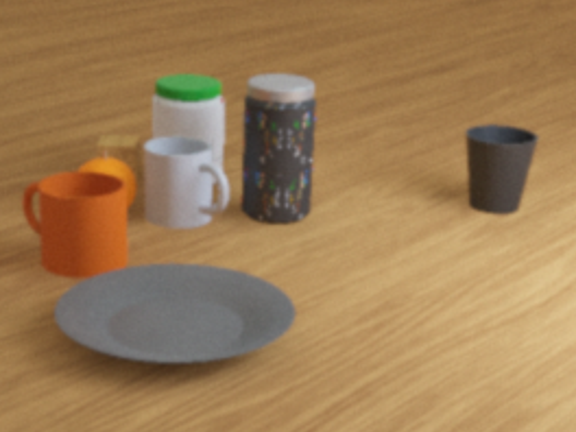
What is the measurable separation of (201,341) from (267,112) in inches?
12.86

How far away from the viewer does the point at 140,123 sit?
5.476 ft

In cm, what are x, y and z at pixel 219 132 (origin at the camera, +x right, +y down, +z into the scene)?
(-7.9, -9.7, 140.9)

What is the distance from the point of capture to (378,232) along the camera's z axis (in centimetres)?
130.2

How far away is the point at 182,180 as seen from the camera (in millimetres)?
1271

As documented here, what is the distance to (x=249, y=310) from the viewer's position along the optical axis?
1.077 metres

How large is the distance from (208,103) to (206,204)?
14.3 centimetres

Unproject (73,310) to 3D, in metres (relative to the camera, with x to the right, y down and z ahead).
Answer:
(-0.185, 0.082, 1.044)

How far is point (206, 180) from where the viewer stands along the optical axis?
129.0 cm

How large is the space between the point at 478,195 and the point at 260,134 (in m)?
0.268

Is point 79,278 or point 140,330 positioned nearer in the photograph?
point 140,330

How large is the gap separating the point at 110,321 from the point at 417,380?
0.273 metres

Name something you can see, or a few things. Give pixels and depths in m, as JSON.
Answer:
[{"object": "jar", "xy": [278, 149], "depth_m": 1.277}, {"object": "cup", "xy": [498, 166], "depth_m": 1.344}, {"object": "mug", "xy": [182, 182], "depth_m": 1.272}]

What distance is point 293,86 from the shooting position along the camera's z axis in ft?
4.181

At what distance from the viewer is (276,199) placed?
129.5 centimetres

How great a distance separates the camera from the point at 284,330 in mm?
1013
